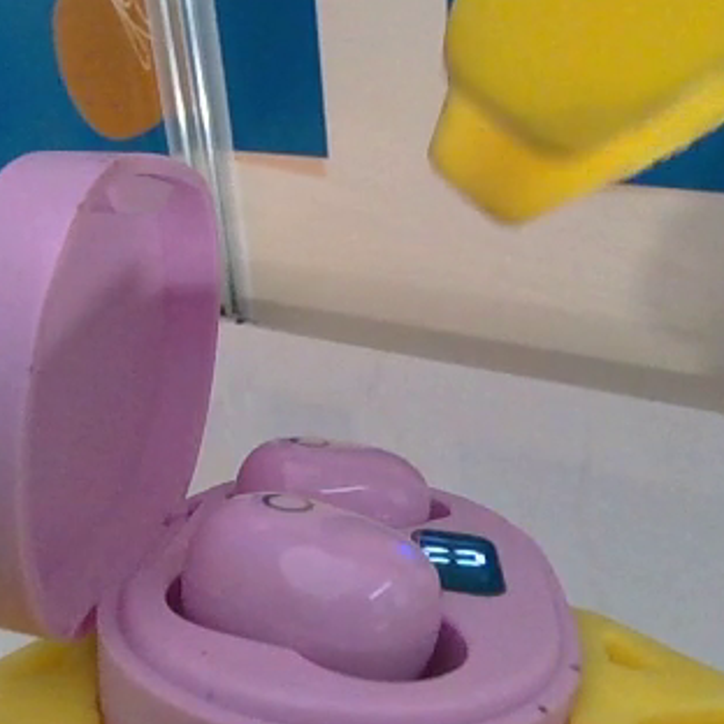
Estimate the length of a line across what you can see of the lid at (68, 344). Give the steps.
True size ≈ 3.6 cm
Edges: (28, 631), (96, 153)
Apparent size = √((96 - 28)² + (631 - 153)²) = 483 px
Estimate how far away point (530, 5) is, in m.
0.068
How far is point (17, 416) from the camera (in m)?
0.057
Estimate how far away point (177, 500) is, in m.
0.098
